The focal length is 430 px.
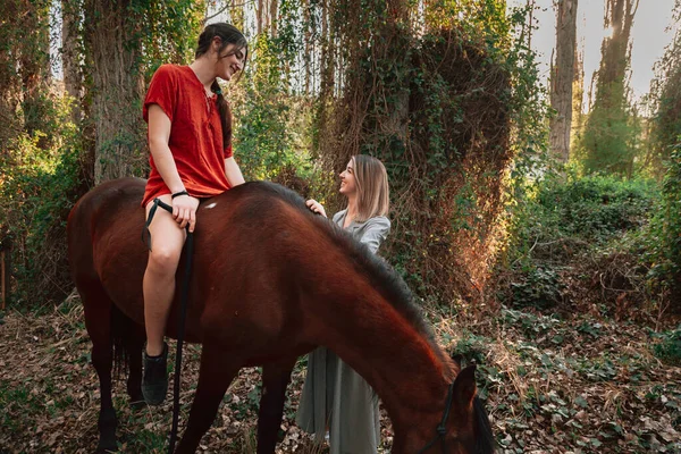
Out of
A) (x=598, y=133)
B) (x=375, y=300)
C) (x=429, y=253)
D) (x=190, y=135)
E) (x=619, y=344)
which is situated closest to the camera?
(x=375, y=300)

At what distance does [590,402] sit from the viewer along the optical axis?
3643 millimetres

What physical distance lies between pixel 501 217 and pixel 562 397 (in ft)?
10.5

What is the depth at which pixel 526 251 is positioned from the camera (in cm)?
745

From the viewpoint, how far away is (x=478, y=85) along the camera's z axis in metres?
6.06

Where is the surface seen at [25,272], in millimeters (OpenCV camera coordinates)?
(-4728, 690, 6391)

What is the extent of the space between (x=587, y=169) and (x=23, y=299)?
21.4 m

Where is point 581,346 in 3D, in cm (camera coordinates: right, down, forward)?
(281, 140, 496)

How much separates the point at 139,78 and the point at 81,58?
87cm

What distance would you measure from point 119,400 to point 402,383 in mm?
3156

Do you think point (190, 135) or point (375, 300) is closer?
point (375, 300)

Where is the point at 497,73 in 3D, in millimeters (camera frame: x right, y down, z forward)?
(2253, -2204, 6102)

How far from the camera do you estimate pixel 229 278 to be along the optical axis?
6.72ft

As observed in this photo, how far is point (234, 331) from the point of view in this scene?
1992mm

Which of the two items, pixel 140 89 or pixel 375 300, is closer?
pixel 375 300

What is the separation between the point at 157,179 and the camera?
7.85ft

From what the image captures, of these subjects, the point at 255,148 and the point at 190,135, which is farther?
the point at 255,148

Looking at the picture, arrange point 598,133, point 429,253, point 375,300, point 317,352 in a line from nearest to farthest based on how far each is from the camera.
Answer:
point 375,300
point 317,352
point 429,253
point 598,133

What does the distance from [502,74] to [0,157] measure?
323 inches

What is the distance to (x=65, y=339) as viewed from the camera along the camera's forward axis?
509 centimetres

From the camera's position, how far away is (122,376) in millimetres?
4414

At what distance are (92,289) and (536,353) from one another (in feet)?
13.5

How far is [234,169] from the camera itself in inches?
108
